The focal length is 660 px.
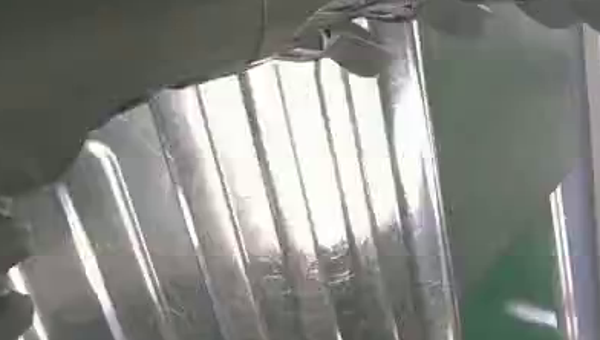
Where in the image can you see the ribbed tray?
[253, 300]

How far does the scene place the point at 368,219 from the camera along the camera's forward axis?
1.086 feet

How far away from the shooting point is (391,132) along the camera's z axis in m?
0.333

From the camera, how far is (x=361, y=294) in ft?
1.083

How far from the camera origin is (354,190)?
12.78 inches

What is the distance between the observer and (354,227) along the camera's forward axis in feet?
1.070

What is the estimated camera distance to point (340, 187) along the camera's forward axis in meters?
0.319

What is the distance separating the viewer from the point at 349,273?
0.325 m
